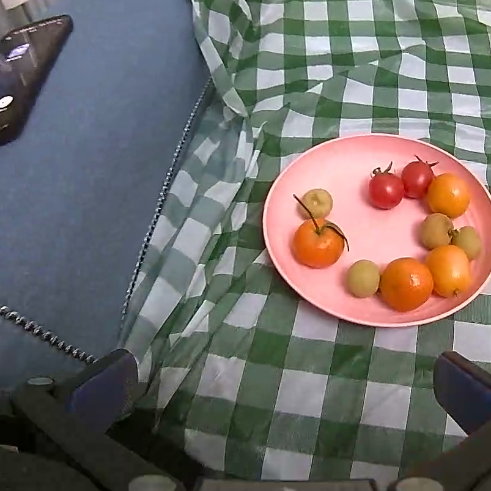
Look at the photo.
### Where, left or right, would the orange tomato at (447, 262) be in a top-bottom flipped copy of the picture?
right

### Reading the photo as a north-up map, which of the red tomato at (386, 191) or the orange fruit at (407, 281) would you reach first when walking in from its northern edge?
the red tomato

